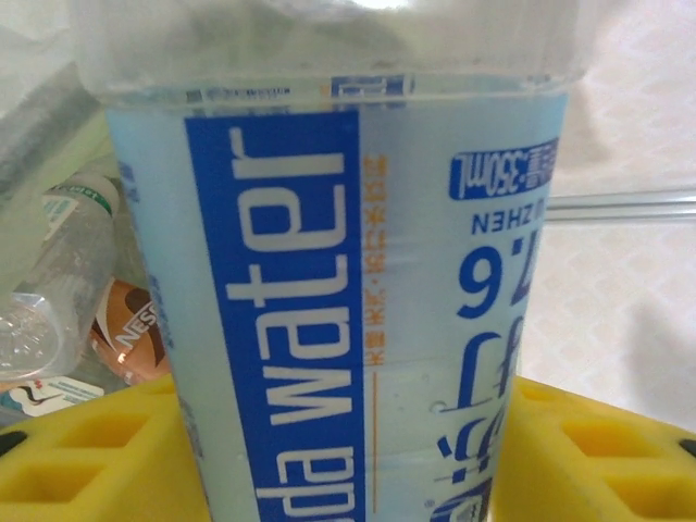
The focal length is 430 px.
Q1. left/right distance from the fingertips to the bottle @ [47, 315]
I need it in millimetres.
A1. 140 to the left

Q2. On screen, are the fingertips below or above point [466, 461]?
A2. above

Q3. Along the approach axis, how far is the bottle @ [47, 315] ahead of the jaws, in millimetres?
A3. 85

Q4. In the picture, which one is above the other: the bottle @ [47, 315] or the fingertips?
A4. the bottle @ [47, 315]

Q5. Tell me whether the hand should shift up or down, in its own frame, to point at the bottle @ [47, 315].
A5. down

